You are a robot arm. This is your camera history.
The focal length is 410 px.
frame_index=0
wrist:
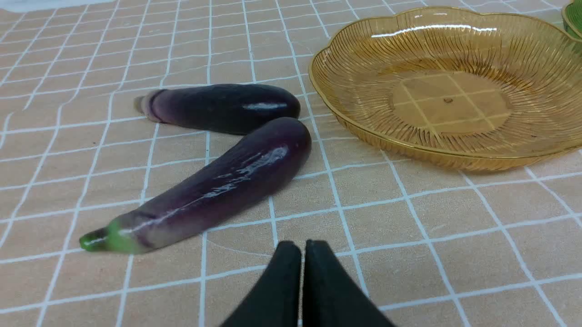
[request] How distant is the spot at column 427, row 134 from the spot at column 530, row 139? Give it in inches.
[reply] ~3.1 in
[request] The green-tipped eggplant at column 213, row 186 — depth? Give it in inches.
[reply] Around 10.5 in.
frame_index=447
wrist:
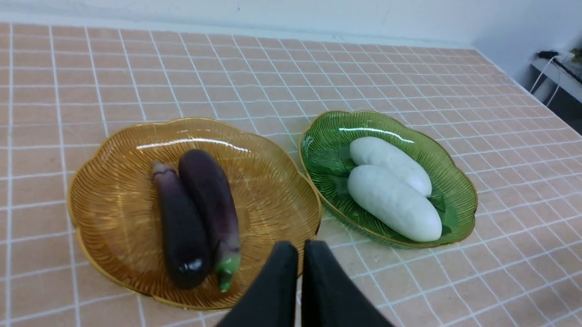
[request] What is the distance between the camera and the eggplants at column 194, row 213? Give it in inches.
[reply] 16.1 in or so.
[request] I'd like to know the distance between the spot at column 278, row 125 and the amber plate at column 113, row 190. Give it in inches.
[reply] Estimated: 10.4 in.
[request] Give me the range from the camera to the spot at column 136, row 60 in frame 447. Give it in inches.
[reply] 24.7 in or so.
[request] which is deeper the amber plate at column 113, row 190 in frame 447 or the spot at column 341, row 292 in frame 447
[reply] The amber plate at column 113, row 190 in frame 447, it's more distant.
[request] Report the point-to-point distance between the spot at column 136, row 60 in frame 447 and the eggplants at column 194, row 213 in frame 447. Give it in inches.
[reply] About 13.2 in, straight-line.
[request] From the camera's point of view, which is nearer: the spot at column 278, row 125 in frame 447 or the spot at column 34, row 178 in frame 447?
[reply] It looks like the spot at column 34, row 178 in frame 447 is nearer.
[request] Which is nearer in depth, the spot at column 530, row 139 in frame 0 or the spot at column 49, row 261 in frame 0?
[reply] I'd say the spot at column 49, row 261 in frame 0.
